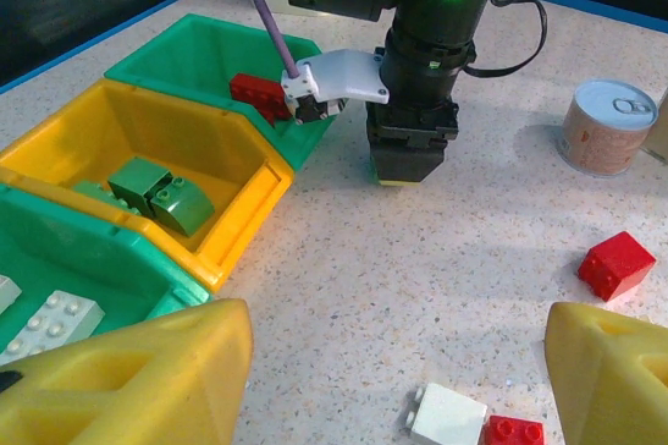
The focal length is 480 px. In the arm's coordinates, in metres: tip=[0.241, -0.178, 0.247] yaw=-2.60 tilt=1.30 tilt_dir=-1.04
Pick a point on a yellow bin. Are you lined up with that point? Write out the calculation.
Yellow bin: pixel (115, 122)
Going straight down, the gripper lands: below the image
Gap right in the image ≈ -0.244 m
Gap up in the image ≈ 0.276 m
Image right, in the arm's axes = (cos(yaw), sin(yaw)) = (cos(-2.60), sin(-2.60)) = (-0.857, -0.516)
Image up, in the arm's axes = (-sin(yaw), cos(yaw)) = (0.516, -0.857)
Move = gap right * image right + gap up * image up = -0.244 * (-0.857, -0.516) + 0.276 * (0.516, -0.857) = (0.352, -0.111) m
New position = tip + move = (0.241, -0.178) + (0.352, -0.111) = (0.593, -0.289) m
Length of the move = sqrt(0.352^2 + (-0.111)^2) = 0.369 m
Lined up (within 0.02 m)? 0.369 >= 0.02, so no
